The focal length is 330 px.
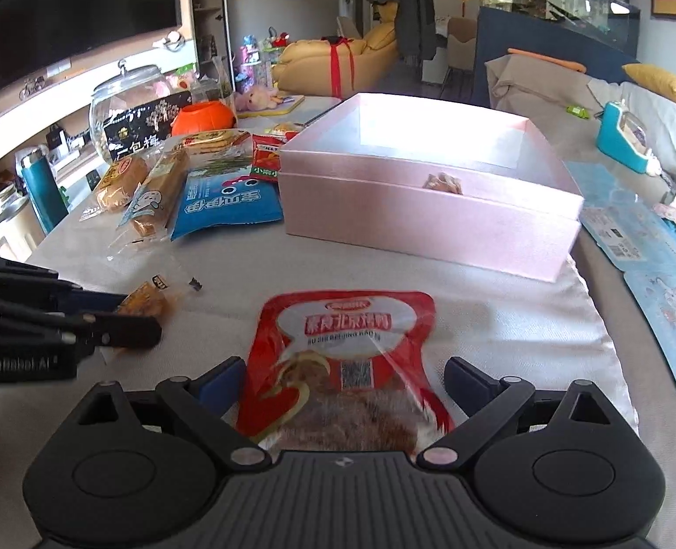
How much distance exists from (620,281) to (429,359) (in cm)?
36.3

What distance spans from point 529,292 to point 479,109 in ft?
0.736

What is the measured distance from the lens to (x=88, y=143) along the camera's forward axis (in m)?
1.549

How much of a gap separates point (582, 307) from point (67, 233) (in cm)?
48.9

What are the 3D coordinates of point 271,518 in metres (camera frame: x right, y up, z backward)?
(-0.011, -0.038, -0.040)

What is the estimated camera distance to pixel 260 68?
108.62 inches

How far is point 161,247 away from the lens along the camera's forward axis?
240mm

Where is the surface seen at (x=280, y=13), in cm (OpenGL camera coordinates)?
(-68.0, 304.9, -286.7)

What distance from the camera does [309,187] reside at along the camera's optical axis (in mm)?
211

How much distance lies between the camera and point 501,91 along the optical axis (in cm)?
124.4

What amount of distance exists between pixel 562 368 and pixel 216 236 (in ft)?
0.840

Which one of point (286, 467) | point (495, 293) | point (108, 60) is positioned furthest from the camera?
point (108, 60)

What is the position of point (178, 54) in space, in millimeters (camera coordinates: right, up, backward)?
(-1144, 1576, -1735)

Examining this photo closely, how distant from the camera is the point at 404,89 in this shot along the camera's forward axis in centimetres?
300.5

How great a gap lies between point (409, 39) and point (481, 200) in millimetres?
1780

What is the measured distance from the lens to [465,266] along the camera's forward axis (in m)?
0.208

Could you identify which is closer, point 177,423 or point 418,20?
point 177,423

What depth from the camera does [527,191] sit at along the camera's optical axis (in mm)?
166

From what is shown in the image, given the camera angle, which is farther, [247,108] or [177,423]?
[247,108]

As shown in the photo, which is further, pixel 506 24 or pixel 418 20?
pixel 418 20

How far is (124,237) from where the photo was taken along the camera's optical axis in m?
0.256

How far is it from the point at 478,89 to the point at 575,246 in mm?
1546

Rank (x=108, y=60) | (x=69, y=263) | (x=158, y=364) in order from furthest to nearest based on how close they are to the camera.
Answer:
(x=108, y=60), (x=69, y=263), (x=158, y=364)
